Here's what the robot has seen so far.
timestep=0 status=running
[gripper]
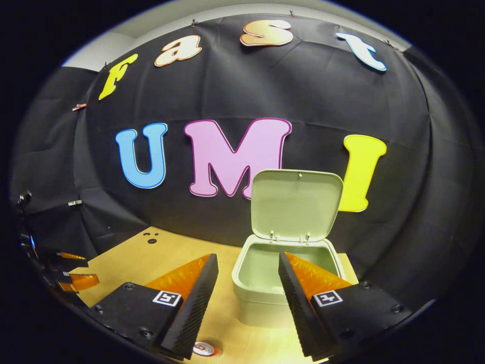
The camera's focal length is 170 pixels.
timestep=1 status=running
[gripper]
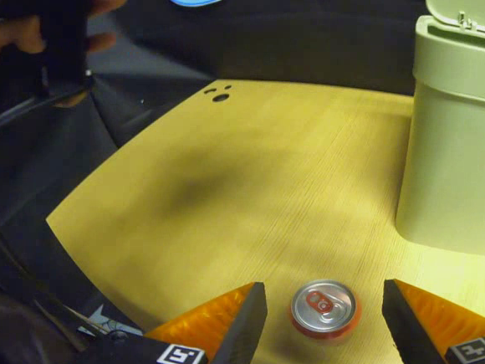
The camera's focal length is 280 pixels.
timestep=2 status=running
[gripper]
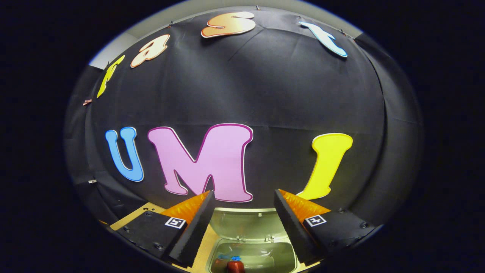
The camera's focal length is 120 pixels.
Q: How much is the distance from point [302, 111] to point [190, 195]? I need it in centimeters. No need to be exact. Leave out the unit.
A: 48
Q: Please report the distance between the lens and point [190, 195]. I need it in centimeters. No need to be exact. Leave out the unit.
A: 39
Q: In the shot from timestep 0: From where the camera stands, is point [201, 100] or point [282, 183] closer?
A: point [282, 183]
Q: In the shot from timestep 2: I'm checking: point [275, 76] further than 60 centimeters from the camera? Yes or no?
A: No
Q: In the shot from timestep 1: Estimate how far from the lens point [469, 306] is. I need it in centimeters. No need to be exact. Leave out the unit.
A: 19
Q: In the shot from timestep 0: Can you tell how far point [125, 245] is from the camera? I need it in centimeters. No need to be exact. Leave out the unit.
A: 62
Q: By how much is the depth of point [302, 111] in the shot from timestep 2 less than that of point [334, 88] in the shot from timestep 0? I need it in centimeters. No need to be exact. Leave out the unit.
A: 8
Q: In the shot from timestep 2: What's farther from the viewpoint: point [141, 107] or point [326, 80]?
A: point [141, 107]
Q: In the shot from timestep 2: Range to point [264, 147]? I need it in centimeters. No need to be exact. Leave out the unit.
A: 31
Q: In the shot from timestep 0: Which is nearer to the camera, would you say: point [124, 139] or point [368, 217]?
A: point [368, 217]
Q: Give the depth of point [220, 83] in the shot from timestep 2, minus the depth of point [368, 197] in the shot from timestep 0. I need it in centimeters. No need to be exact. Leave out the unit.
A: -15
